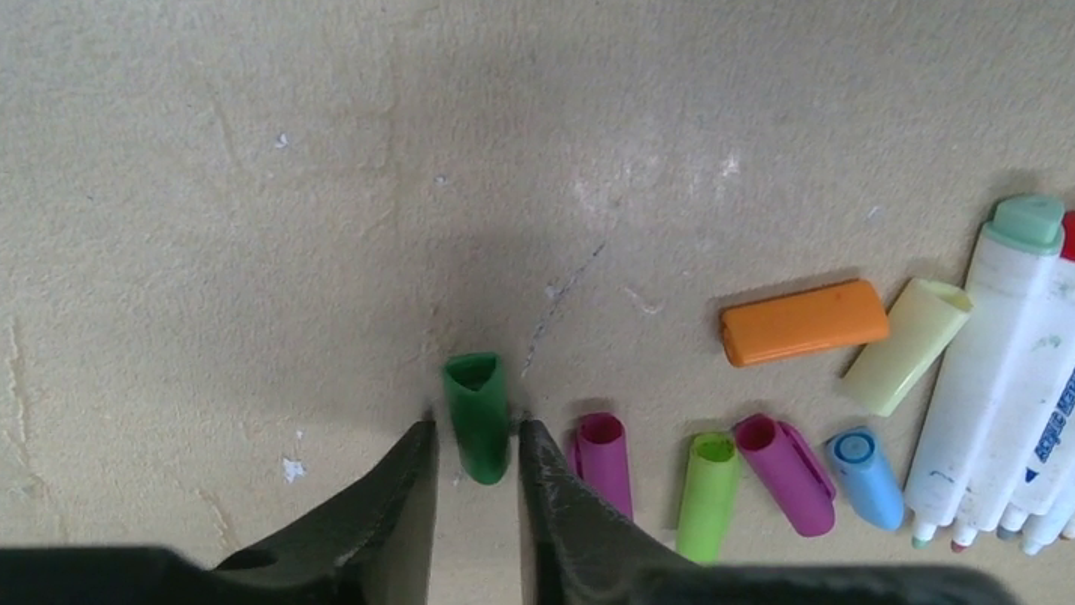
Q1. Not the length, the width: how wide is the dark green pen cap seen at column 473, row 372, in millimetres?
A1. About 12 mm across.

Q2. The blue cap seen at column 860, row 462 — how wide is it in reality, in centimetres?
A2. Around 1.3 cm, I'd say.

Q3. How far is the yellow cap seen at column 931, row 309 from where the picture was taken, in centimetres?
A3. It's 13.0 cm away.

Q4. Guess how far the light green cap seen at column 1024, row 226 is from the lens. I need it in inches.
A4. I'd estimate 4.7 in.

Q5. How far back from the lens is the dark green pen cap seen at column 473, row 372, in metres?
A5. 0.138 m, roughly.

